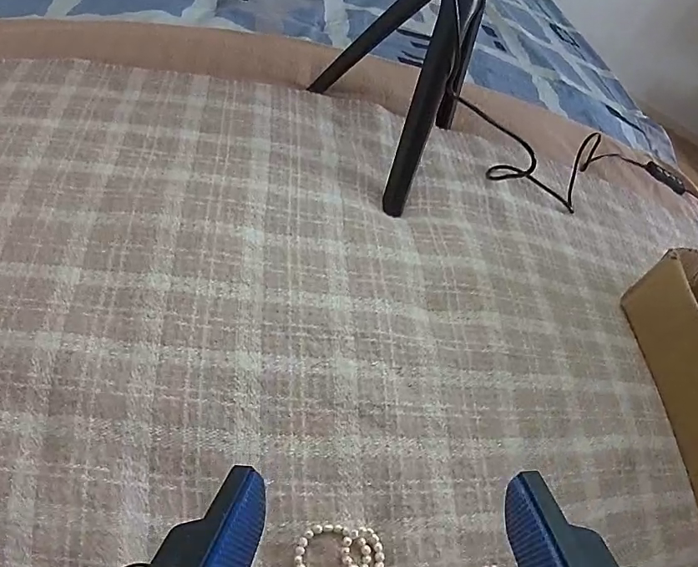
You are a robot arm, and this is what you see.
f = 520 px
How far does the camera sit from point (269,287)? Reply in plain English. Maybe 26.7 centimeters.
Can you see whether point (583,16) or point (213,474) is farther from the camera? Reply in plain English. Point (583,16) lies farther out.
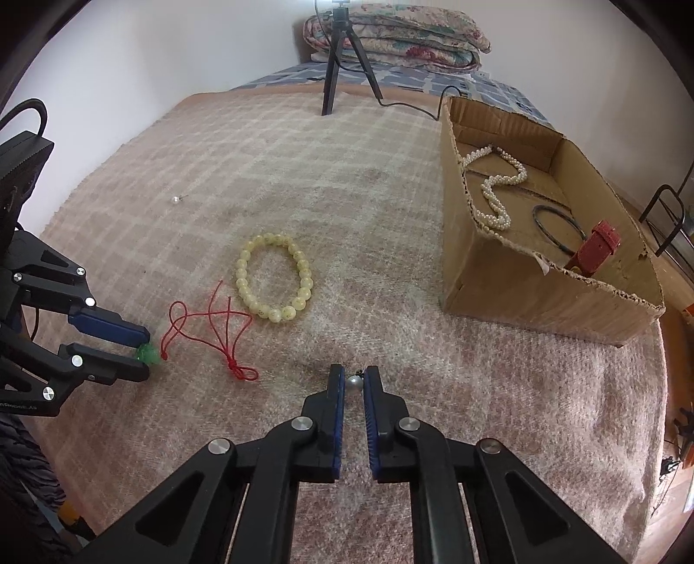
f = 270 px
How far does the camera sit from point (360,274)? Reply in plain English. Maybe 16.2 centimeters.
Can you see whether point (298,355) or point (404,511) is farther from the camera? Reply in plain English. Point (298,355) lies farther out.
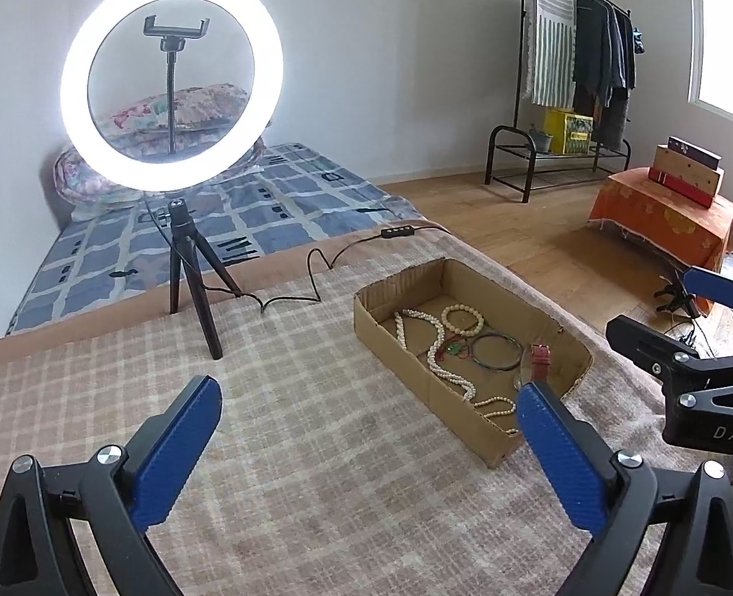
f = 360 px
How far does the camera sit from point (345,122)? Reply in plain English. Maybe 163.6 centimeters.
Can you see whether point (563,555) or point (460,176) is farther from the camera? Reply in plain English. Point (460,176) lies farther out.
